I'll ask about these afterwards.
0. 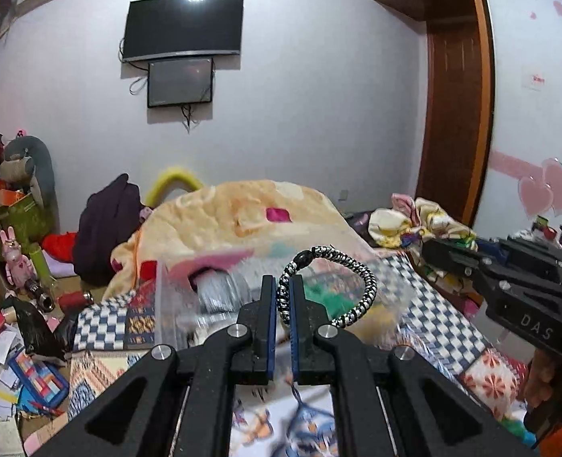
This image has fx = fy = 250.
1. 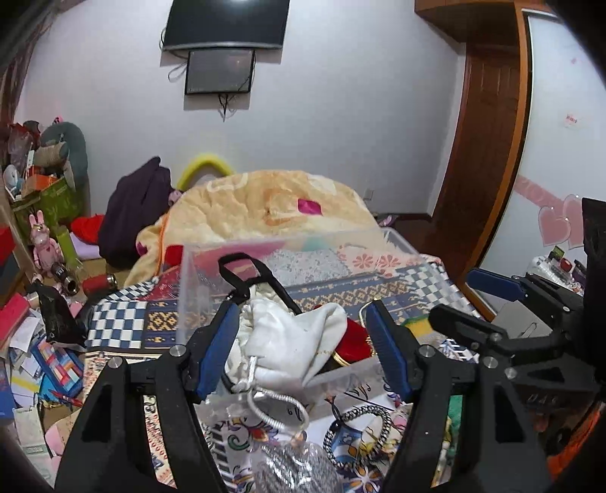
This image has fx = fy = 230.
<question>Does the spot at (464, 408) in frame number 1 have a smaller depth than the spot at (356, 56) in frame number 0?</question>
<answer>Yep.</answer>
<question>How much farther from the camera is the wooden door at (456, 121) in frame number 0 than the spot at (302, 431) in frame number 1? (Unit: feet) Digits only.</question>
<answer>5</answer>
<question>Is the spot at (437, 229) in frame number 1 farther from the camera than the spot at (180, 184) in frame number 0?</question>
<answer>Yep.</answer>
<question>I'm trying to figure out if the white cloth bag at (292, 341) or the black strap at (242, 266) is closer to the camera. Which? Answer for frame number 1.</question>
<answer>white cloth bag</answer>
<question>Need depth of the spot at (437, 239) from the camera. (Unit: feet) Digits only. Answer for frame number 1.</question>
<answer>7</answer>
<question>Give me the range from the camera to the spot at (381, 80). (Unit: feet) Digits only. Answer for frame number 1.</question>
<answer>4</answer>
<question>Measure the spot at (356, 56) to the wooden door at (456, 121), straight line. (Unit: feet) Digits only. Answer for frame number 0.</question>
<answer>3</answer>
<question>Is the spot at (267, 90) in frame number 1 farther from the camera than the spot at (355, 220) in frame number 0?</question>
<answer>Nope.</answer>
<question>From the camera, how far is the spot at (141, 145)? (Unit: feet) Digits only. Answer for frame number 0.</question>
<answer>4</answer>
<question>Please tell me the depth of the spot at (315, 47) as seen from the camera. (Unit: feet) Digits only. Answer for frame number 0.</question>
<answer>5</answer>
